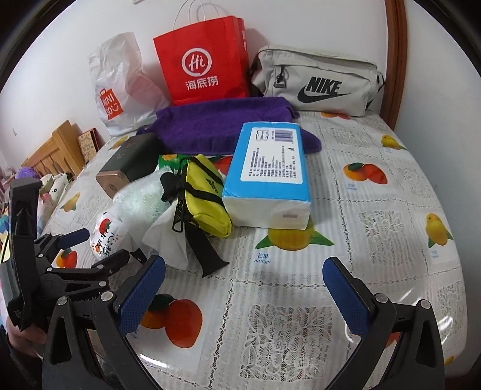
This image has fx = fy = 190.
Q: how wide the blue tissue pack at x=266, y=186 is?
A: Roughly 85 millimeters
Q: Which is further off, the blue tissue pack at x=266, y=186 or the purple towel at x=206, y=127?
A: The purple towel
